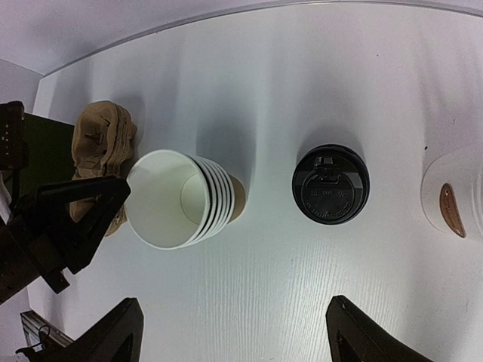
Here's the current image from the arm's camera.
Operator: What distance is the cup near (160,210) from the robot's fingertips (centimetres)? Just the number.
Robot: 17.9
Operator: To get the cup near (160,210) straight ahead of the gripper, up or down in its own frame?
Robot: down
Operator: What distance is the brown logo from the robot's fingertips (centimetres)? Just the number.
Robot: 23.6
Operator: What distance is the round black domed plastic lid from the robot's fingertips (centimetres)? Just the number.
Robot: 21.1
